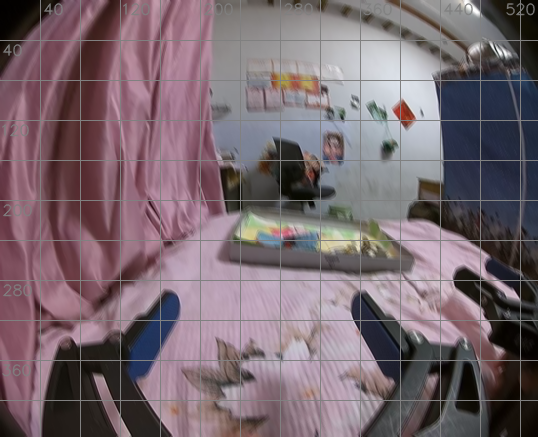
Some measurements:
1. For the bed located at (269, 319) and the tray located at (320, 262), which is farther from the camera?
tray
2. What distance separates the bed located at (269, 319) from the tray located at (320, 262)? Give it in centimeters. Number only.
16
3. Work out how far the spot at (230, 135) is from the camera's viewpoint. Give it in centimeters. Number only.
209
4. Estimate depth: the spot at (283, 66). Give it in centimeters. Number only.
183
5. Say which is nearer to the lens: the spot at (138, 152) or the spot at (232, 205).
spot at (138, 152)
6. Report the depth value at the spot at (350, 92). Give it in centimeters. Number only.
192
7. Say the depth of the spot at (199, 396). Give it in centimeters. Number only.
11
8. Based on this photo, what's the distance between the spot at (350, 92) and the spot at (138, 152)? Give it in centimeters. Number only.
248
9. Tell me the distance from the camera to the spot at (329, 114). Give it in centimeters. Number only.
202
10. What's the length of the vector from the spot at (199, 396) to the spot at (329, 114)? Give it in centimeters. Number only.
256
